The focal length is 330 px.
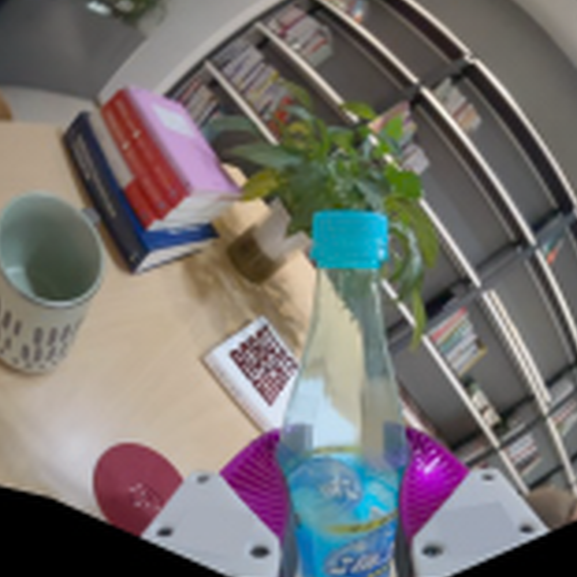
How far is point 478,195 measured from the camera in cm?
168.7

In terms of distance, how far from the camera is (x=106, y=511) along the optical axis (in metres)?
0.15

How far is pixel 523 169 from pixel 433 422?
6.222ft

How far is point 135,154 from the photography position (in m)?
0.33

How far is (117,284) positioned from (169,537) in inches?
11.77

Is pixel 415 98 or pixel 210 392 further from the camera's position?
pixel 415 98

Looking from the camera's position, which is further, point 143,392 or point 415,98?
point 415,98

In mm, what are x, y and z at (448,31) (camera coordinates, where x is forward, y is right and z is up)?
(1281, 859, 1559)

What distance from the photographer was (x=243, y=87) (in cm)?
176.6

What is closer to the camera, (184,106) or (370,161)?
(370,161)

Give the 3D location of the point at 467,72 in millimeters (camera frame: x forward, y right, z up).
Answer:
(1455, 1039, 1376)

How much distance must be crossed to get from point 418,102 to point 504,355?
5.759 ft

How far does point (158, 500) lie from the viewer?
0.643 feet

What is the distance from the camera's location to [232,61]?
5.712 feet

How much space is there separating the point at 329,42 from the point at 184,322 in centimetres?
202.8

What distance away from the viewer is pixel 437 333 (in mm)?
1746

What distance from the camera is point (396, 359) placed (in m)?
2.06

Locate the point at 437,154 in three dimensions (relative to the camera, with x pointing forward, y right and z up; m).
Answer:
(1.709, 0.874, 0.830)

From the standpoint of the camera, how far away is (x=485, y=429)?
1.68m

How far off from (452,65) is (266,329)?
5.960 feet

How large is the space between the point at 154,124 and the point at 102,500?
1.233 ft

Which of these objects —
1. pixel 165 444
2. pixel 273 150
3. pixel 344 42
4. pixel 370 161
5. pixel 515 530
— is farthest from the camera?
pixel 344 42

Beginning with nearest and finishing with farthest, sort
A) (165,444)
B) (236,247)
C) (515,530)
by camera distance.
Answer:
(515,530), (165,444), (236,247)
